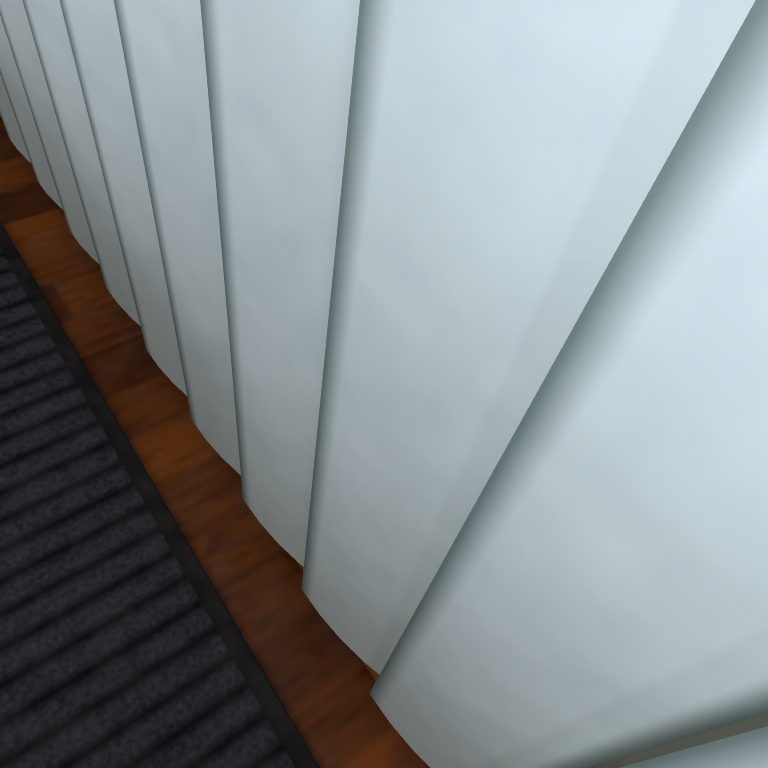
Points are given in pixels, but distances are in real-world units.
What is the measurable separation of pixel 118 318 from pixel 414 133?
0.878 metres

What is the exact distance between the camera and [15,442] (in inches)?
31.92

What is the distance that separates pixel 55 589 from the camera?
2.358 ft

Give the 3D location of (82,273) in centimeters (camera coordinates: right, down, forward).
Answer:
(-44.5, -16.3, 98.7)

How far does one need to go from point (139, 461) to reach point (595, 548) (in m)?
0.740

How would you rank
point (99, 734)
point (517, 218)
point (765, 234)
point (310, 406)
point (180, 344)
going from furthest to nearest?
point (99, 734) > point (180, 344) > point (310, 406) > point (517, 218) > point (765, 234)

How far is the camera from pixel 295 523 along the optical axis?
1.448 ft

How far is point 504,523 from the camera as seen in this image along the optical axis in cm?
20.1

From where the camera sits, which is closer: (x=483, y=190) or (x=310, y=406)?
(x=483, y=190)

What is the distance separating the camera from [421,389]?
0.216 m

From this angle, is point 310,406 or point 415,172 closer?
point 415,172

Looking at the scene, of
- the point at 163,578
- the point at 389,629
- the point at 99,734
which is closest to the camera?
the point at 389,629

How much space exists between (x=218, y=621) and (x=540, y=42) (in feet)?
2.333

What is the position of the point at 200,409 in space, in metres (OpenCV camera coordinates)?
(-0.138, 0.019, 0.504)

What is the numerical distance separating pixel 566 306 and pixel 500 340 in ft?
0.081

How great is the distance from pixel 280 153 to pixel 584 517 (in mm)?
151

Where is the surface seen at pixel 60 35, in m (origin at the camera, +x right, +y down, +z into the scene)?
(-0.189, -0.204, 0.391)

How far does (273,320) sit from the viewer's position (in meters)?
0.298

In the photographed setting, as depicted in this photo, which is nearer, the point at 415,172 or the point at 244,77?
the point at 415,172

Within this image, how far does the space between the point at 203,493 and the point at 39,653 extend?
23.3 centimetres

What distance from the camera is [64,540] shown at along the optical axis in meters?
0.750

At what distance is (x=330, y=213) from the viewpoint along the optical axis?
0.225 metres

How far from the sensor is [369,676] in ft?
2.347
